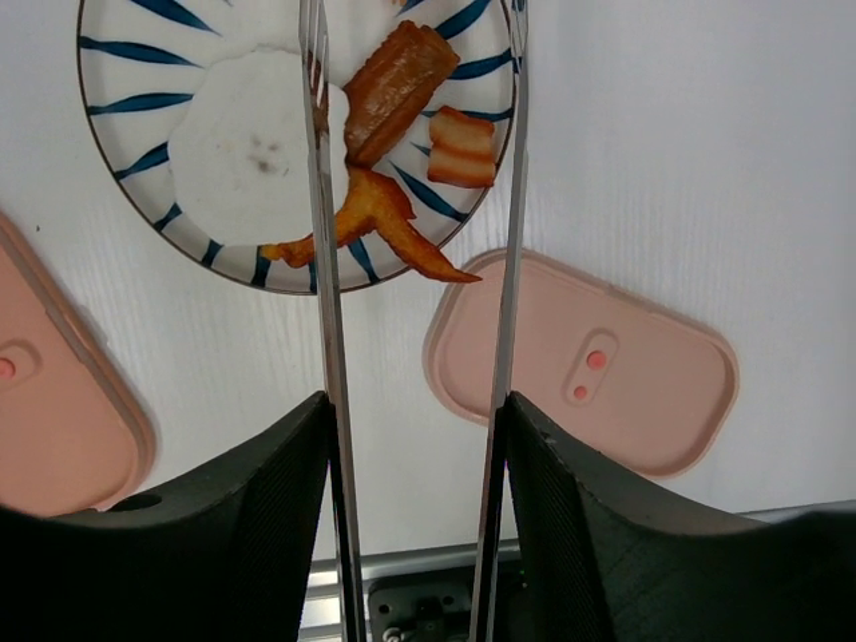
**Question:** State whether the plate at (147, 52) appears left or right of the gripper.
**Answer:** Confirmed: left.

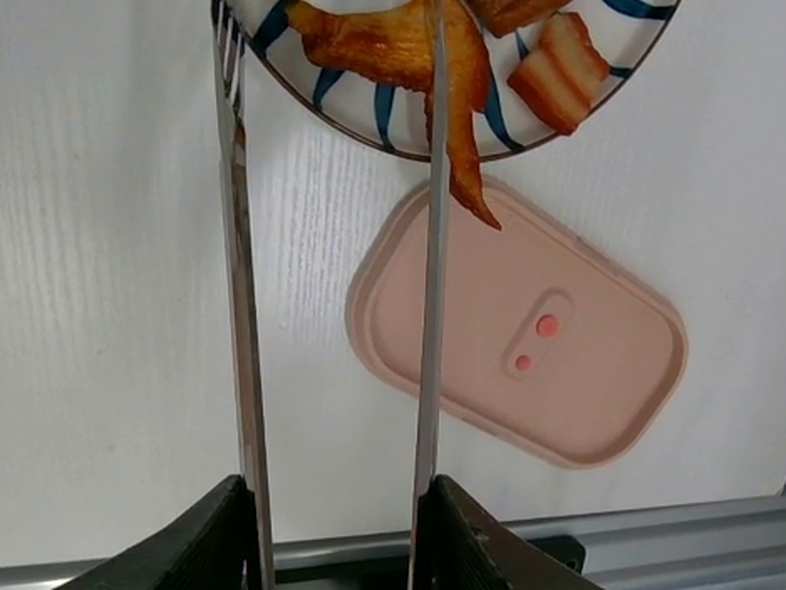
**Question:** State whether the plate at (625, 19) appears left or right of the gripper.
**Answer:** Confirmed: right.

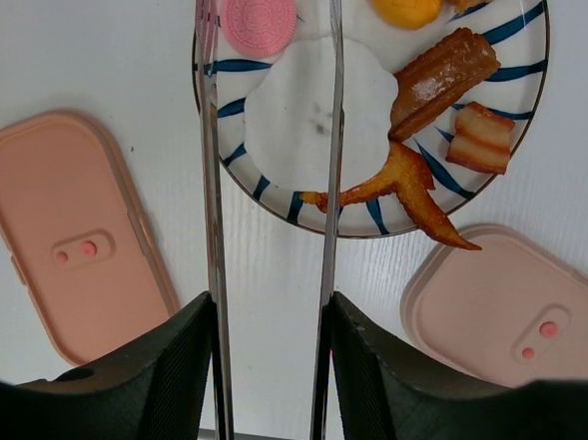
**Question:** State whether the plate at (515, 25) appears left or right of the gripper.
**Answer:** Confirmed: right.

